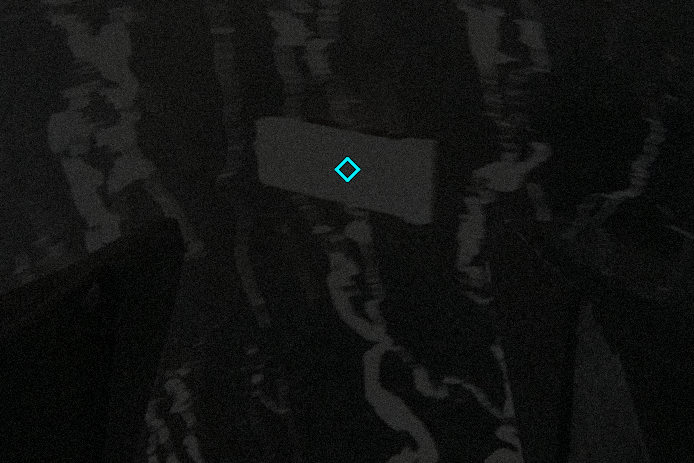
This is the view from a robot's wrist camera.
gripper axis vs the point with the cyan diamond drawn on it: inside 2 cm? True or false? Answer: False
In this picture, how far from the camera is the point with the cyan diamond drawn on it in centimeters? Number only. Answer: 21.6
